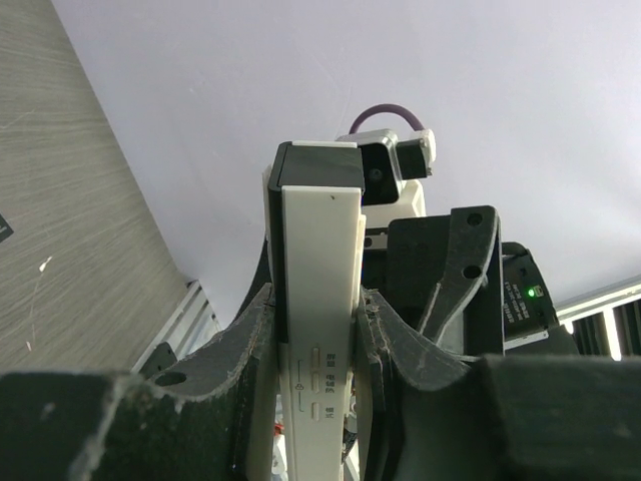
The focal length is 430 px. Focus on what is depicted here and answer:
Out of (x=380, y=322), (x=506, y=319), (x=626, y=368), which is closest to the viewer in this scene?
(x=626, y=368)

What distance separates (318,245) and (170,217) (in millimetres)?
692

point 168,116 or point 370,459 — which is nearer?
point 370,459

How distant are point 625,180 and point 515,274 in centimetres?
64.8

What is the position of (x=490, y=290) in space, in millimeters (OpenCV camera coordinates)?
(83, 24, 208)

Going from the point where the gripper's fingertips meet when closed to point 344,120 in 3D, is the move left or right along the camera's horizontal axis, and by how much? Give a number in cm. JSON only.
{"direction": "right", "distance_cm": 3.9}

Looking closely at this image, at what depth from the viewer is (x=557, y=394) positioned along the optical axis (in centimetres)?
3.2

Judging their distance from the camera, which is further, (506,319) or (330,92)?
(330,92)

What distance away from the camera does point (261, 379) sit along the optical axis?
0.280 ft

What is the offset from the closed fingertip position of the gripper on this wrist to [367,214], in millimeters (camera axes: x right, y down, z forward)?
(29, -35, 125)

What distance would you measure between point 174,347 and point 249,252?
0.706 feet

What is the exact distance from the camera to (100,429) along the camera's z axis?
1.27 inches

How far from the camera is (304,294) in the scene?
116 mm

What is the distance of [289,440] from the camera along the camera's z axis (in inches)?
6.12

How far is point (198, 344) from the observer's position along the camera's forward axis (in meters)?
0.703

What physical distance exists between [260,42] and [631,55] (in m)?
0.614

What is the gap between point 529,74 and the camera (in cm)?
70.7

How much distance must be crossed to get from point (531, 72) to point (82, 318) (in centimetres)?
74.4

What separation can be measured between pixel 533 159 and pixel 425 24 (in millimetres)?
295

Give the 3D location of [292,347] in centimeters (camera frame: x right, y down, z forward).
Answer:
(-0.8, 3.1, 12.7)

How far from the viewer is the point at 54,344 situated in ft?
1.345

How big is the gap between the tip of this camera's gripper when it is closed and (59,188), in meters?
0.464

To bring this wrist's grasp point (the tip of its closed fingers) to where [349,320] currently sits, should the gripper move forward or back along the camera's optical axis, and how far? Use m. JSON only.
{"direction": "back", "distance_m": 0.028}

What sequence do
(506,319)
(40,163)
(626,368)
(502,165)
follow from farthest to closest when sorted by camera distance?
(502,165) > (40,163) > (506,319) > (626,368)

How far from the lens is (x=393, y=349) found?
87mm

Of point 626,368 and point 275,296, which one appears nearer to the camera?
point 626,368

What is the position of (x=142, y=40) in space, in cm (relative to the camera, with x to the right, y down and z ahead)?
(-27.7, -31.1, 67.7)
